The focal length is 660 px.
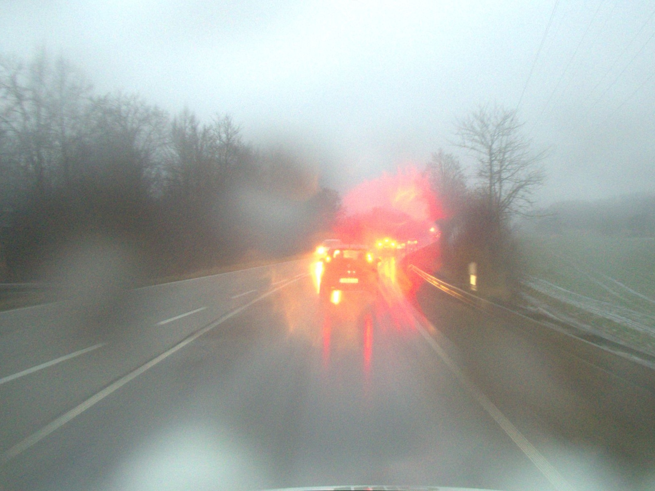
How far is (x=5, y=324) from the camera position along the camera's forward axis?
12.0 meters

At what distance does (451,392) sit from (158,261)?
91.2 feet

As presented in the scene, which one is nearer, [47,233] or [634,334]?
[47,233]

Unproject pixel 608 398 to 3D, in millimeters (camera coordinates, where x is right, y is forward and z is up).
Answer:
(2949, 6846, -1533)

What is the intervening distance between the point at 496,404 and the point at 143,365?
4.33 meters

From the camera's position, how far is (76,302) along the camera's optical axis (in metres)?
17.1

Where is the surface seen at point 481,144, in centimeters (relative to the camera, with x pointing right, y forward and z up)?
(706, 2995, 441)

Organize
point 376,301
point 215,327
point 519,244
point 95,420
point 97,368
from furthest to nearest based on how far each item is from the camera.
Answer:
1. point 519,244
2. point 376,301
3. point 215,327
4. point 97,368
5. point 95,420

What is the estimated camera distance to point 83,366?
27.2ft

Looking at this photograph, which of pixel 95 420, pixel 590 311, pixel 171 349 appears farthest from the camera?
pixel 590 311

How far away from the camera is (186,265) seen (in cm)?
3945

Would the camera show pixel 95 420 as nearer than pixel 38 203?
Yes

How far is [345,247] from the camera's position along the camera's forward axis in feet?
57.9

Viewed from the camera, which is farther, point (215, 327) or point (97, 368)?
point (215, 327)

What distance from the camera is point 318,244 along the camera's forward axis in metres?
64.5

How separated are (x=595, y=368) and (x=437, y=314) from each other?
7.18 metres

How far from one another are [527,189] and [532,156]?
4.39ft

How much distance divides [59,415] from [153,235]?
2935 centimetres

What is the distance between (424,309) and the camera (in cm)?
1493

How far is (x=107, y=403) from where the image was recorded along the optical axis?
645 centimetres

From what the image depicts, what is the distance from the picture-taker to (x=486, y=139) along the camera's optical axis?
1132 inches

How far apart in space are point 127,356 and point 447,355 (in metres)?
4.27

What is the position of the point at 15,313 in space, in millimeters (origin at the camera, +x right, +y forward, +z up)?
(-6697, 14469, -1391)
